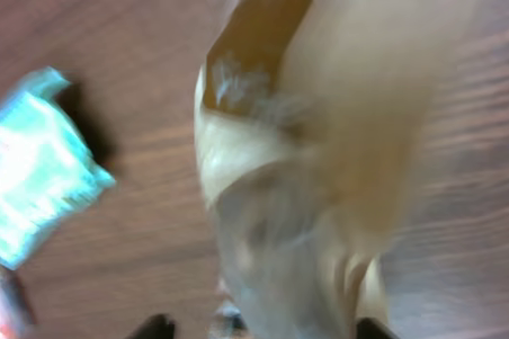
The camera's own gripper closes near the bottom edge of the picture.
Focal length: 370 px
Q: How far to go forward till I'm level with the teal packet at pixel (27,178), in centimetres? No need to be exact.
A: 13 cm.
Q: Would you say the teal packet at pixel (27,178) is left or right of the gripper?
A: Left.
